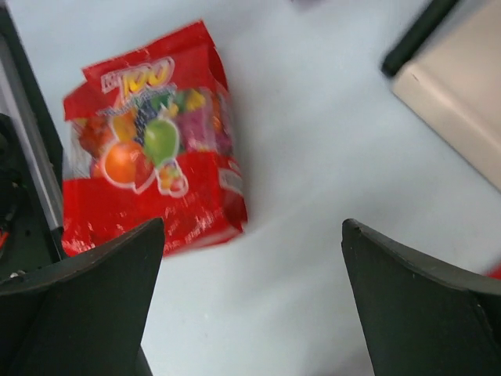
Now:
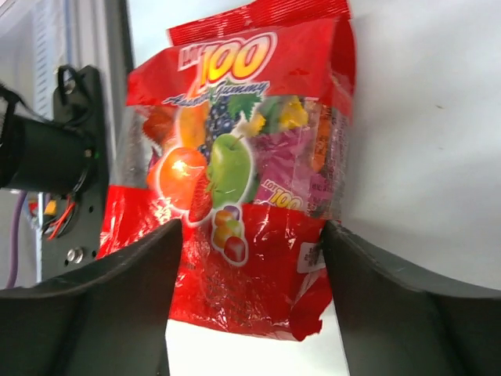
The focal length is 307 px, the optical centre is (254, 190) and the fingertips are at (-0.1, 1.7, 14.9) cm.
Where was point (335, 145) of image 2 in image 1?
[225, 113]
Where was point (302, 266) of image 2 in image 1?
[223, 182]
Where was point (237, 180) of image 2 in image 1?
[169, 144]
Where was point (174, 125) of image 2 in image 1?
[109, 129]
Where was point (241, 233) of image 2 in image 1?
[180, 173]
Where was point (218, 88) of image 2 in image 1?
[140, 95]
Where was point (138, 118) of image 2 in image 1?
[76, 131]
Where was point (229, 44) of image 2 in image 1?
[140, 67]
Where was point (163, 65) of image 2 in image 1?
[89, 89]
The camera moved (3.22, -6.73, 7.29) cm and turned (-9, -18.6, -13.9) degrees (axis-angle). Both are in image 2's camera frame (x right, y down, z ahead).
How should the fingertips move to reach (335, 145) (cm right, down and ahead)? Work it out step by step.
Same point in image 1: (225, 113)
Lens distortion: small
Without the rotation = (225, 113) rotated by (9, 18.6, 13.9) degrees = (354, 63)
Parallax in y = 63 − 145 = -82 px
Pixels from centre = 63 − 190 = -127 px
Depth = (focal length × move down − pixels from centre × move ahead) ÷ parallax = (307 × (-6.73) − (-127) × 7.29) ÷ (-82) = (-2066.11 − (-925.83)) ÷ (-82) = -1140.28 ÷ (-82) = 13.9 cm
Right of the camera = (x − centre x) × depth ÷ focal length = (335 − 254) × 13.9 ÷ 307 = 3.7 cm
Down from the camera = (y − centre y) × depth ÷ focal length = (145 − 190) × 13.9 ÷ 307 = -2.0 cm
Offset = (right, down, depth) − fingertips = (3.7, -2.0, 13.9) − (-0.1, 1.7, 14.9) = (3.8, -3.7, -1.0) cm
Would the fingertips close on that exact spot? no
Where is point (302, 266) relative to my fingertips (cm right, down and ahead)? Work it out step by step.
Same point in image 1: (223, 182)
Lens distortion: small
Without the rotation = (223, 182) rotated by (9, 18.6, 13.9) degrees = (333, 137)
Parallax in y = 137 − 266 = -129 px
Pixels from centre = 137 − 190 = -53 px
Depth = (focal length × move down − pixels from centre × move ahead) ÷ parallax = (307 × (-6.73) − (-53) × 7.29) ÷ (-129) = (-2066.11 − (-386.37)) ÷ (-129) = -1679.74 ÷ (-129) = 13.0 cm
Right of the camera = (x − centre x) × depth ÷ focal length = (302 − 254) × 13.0 ÷ 307 = 2.0 cm
Down from the camera = (y − centre y) × depth ÷ focal length = (266 − 190) × 13.0 ÷ 307 = 3.2 cm
Offset = (right, down, depth) − fingertips = (2.0, 3.2, 13.0) − (-0.1, 1.7, 14.9) = (2.1, 1.5, -1.9) cm
Would the fingertips close on that exact spot? maybe
